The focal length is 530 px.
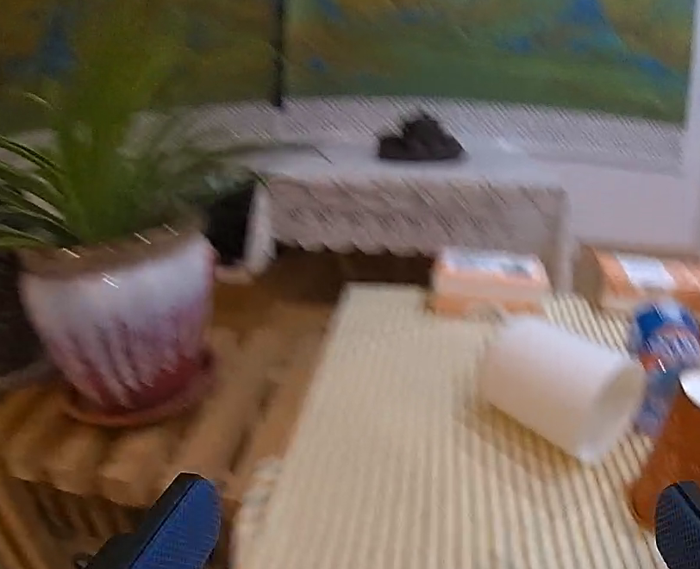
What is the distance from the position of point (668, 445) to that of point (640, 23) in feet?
5.940

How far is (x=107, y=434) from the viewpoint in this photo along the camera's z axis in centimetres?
38.2

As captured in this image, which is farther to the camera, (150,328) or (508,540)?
(150,328)

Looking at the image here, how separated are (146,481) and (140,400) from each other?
70 millimetres

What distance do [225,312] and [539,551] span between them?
3.671 feet

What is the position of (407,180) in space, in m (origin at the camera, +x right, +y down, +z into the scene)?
(0.124, -0.232, 1.163)

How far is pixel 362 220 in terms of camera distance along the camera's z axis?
3.981 ft

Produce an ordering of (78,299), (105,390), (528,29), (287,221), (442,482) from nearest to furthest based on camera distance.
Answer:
(442,482) < (78,299) < (105,390) < (287,221) < (528,29)

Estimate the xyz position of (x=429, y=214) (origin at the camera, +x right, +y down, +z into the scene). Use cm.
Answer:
(17.7, -15.9, 118.1)

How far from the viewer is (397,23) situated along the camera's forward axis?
1.653 meters

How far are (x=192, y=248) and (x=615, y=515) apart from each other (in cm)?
33.6

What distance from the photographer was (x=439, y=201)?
3.826 ft

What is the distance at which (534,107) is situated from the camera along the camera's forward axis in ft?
5.505

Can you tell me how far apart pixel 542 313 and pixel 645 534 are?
0.279 m

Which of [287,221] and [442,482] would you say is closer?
[442,482]

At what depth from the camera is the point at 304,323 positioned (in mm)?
1204

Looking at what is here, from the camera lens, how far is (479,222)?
45.82 inches

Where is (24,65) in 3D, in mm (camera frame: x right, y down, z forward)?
(-1470, -968, 1873)

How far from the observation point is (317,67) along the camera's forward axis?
1.748 meters

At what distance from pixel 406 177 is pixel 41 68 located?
1.775 meters

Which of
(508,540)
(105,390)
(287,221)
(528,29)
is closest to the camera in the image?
(508,540)

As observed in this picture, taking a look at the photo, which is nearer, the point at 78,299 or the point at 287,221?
the point at 78,299

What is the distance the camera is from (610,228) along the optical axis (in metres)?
1.776
